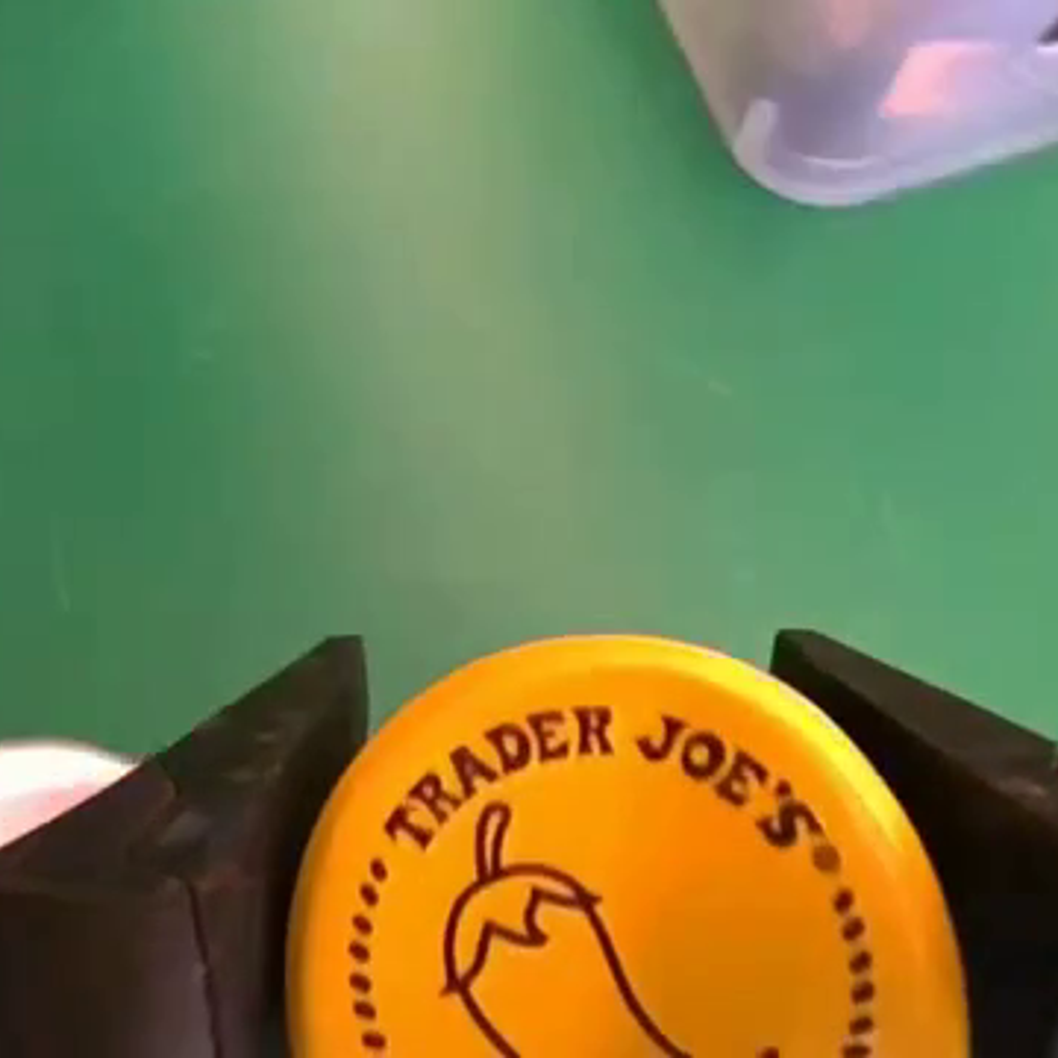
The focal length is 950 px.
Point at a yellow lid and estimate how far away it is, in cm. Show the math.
Position in the image: (621, 880)
Opposite edges: (310, 847), (921, 847)
Size in pixels = 921 - 310 = 611 px
Actual size ≈ 4.4 cm
Distance = focal length × actual size / size in pixels = 950 × 4.4 / 611 = 6.8 cm
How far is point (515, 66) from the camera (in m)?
0.237
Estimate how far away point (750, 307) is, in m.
0.222
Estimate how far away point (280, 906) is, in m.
0.074
